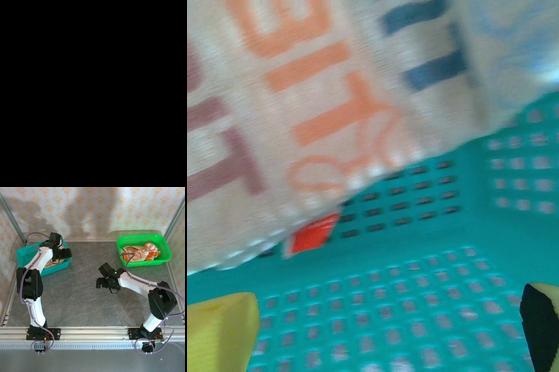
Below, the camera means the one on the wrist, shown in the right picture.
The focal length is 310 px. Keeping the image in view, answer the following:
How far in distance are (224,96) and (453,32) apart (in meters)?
0.11

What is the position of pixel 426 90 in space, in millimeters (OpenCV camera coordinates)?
(25, -45, 143)

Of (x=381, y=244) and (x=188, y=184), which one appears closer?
(x=188, y=184)

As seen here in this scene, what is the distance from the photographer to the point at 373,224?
17.4 cm

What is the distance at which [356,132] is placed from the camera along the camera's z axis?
145mm

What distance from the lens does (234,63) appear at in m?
0.14

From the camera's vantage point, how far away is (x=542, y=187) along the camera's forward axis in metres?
0.15

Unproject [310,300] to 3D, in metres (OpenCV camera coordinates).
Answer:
(-0.034, 0.062, 0.165)

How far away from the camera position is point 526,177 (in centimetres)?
15.3

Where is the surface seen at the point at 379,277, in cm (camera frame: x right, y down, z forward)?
(0.4, 5.1, 16.9)

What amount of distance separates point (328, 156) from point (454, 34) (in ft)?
0.26

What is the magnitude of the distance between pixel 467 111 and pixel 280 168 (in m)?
0.09

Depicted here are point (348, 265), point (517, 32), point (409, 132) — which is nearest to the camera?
point (517, 32)

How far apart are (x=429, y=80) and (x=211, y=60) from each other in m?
0.10

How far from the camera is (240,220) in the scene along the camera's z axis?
139mm

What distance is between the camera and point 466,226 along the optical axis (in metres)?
0.18

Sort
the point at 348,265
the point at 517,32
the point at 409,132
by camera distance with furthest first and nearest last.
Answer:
the point at 348,265 > the point at 409,132 > the point at 517,32

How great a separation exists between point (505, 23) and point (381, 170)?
3.22 inches

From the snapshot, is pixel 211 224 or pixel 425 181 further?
pixel 425 181

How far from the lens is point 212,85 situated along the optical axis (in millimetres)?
135

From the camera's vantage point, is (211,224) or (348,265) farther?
(348,265)

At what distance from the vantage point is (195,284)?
6.39 inches

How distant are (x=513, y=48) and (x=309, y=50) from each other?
0.292ft
